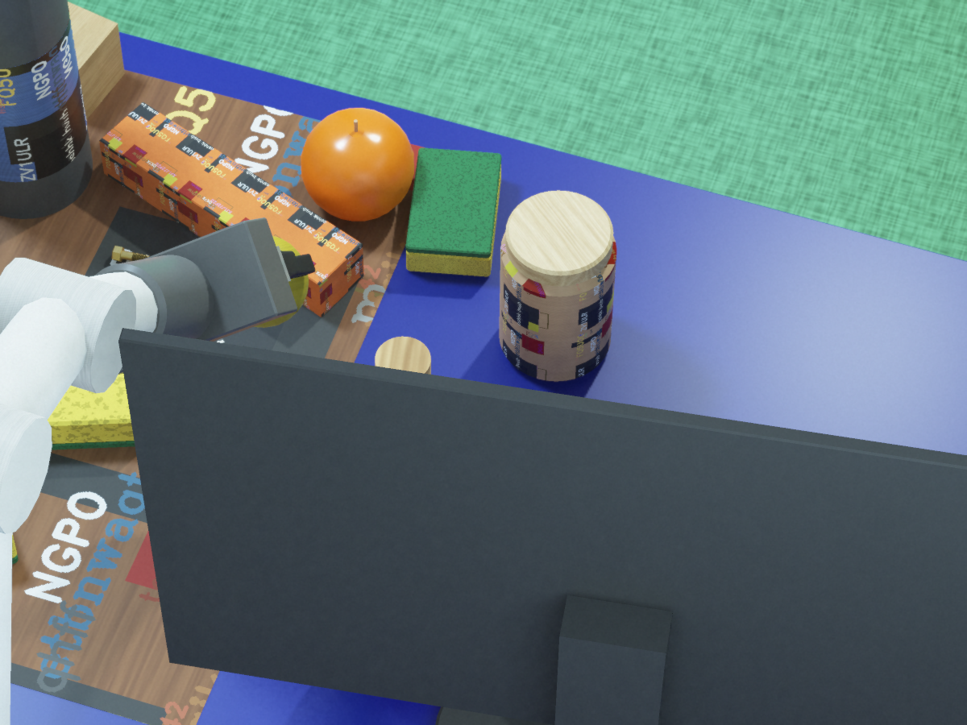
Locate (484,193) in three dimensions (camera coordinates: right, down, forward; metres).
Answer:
(0.001, -0.114, 2.023)

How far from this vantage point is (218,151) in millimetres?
2031

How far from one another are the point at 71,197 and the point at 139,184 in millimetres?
48

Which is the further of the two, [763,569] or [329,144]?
[329,144]

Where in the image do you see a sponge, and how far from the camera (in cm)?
(454, 212), 201.4 cm

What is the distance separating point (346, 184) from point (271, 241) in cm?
27.9

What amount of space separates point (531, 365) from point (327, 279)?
147 mm

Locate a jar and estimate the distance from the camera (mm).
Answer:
[557,286], 1884 mm

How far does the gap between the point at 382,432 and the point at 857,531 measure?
0.236 metres

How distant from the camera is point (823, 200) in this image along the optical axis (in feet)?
10.383

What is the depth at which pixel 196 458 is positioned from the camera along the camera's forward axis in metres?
1.507

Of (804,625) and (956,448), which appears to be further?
(956,448)

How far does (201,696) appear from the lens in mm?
1829

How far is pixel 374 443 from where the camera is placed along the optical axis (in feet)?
4.813

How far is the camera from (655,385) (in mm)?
1966

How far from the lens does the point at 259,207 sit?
2003mm

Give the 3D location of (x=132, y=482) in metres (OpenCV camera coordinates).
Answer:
(-0.225, 0.077, 1.919)

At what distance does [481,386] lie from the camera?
1.419 m

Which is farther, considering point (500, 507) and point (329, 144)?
point (329, 144)
